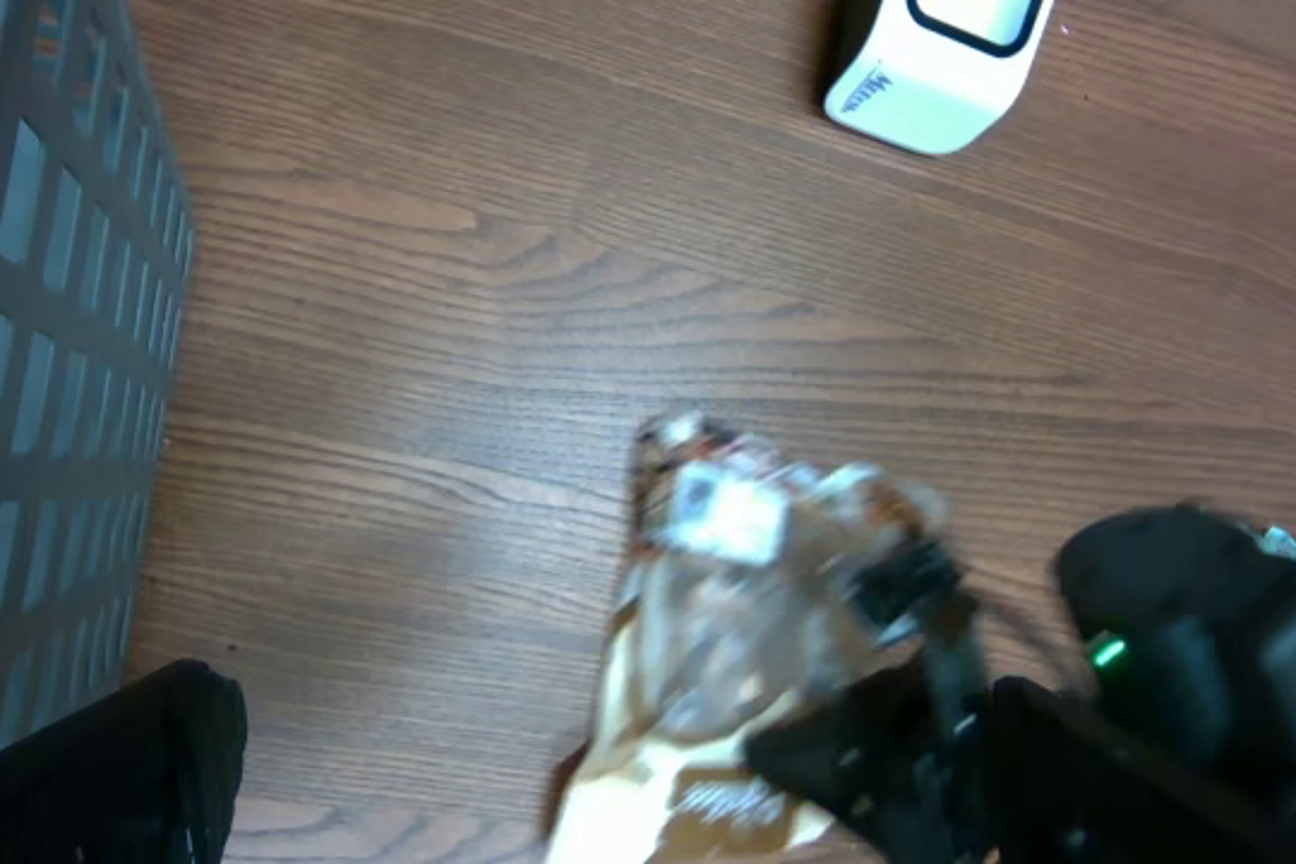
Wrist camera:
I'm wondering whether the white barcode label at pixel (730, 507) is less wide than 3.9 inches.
yes
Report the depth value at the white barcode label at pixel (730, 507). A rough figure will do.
0.40 meters
